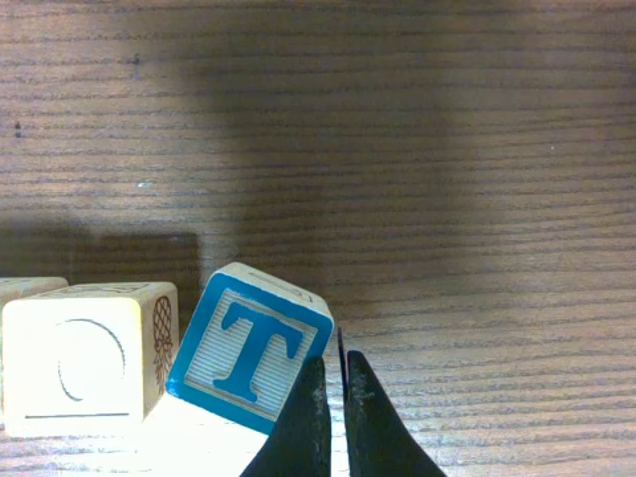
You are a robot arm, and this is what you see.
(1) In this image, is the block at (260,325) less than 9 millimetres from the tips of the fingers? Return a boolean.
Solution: False
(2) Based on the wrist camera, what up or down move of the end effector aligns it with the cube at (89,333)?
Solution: 13 millimetres up.
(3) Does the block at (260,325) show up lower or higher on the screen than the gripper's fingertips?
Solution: Higher.
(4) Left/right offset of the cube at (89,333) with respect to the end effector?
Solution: 52 millimetres to the left.
